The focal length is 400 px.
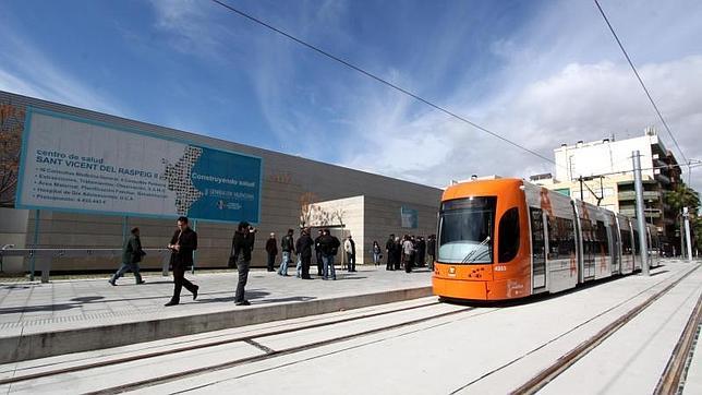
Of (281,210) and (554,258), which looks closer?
(554,258)

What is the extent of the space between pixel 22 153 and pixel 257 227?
12612 mm

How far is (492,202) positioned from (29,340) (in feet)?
29.8

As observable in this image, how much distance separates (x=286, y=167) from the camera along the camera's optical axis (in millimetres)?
47719

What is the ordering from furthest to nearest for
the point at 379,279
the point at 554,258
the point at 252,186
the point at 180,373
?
1. the point at 252,186
2. the point at 379,279
3. the point at 554,258
4. the point at 180,373

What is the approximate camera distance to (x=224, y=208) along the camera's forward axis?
16.9 metres

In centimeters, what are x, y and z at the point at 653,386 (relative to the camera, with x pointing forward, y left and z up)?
(429, -323, -202)

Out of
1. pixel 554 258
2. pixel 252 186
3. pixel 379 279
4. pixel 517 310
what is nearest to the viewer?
pixel 517 310

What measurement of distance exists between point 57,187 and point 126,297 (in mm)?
6209

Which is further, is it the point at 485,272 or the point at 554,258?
the point at 554,258

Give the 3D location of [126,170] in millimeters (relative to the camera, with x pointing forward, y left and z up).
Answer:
(14359, 7989, 952)

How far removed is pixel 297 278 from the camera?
1491 cm

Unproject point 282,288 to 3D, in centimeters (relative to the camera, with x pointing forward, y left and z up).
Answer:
(1140, 193, -258)

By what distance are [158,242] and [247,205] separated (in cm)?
619

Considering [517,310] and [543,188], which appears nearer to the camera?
[517,310]

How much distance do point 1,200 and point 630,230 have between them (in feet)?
112

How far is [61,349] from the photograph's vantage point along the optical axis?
5.48 meters

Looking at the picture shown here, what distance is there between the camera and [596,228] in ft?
50.3

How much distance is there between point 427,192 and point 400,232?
28.6m

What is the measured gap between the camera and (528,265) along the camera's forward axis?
9.97m

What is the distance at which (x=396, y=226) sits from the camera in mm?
31750

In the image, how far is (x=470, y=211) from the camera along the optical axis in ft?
33.0

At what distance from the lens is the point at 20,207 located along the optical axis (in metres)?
12.2
